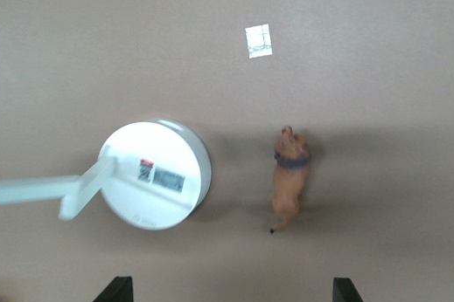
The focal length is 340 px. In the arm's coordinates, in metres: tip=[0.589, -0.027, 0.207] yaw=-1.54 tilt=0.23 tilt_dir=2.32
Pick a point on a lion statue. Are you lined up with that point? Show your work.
Lion statue: at (288, 181)
Going straight down, the gripper lands at: (274, 181)
Offset right in the picture ≈ 0.013 m
Offset up in the picture ≈ 0.003 m
Picture right, in the arm's axes = (cos(yaw), sin(yaw)) = (cos(-1.54), sin(-1.54)) = (0.031, -1.000)
Picture up, in the arm's axes = (-sin(yaw), cos(yaw)) = (1.000, 0.031)
Move = offset right × picture right + offset up × picture up = 0.013 × (0.031, -1.000) + 0.003 × (1.000, 0.031) = (0.003, -0.013) m
Target = tip + move = (0.589, -0.027) + (0.003, -0.013) = (0.592, -0.040) m
Distance to move = √(0.003² + (-0.013)²) = 0.013 m
Lined up (within 0.02 m)? 0.013 < 0.02, so yes
